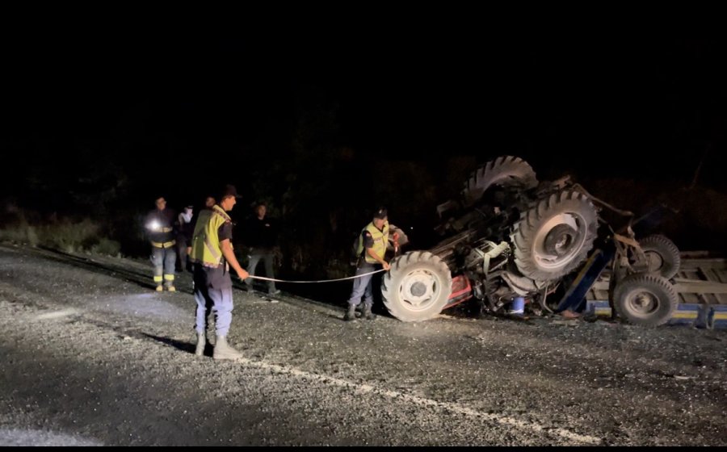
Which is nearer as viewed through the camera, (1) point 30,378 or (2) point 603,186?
(1) point 30,378

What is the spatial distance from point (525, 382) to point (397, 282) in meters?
2.55

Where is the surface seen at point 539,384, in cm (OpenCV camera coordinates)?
(170, 154, 586)

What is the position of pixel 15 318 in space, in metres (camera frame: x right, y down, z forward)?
(-4.26, 1.13, 7.40)

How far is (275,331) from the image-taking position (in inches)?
290

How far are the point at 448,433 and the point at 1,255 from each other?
34.6 ft

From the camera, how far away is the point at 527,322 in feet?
27.8

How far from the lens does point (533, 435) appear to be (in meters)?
4.73

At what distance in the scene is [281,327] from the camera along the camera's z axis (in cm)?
757

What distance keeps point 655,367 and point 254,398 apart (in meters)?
4.29

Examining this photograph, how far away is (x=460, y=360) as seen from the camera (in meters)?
6.54

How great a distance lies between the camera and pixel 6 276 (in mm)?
9859

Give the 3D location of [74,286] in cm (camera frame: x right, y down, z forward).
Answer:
(-445, 93, 930)

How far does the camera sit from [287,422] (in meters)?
4.79

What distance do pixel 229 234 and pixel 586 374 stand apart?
12.9 feet

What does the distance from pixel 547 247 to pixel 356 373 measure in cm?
357

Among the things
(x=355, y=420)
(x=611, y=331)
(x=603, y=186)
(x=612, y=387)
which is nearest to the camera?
(x=355, y=420)

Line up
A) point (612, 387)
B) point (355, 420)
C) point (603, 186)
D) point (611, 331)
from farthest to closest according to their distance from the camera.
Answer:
point (603, 186), point (611, 331), point (612, 387), point (355, 420)

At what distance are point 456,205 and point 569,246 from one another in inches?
70.3

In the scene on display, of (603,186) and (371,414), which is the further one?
(603,186)

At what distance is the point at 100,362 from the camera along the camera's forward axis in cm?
591

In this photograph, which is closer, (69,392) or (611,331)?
(69,392)

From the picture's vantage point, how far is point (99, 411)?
486 cm
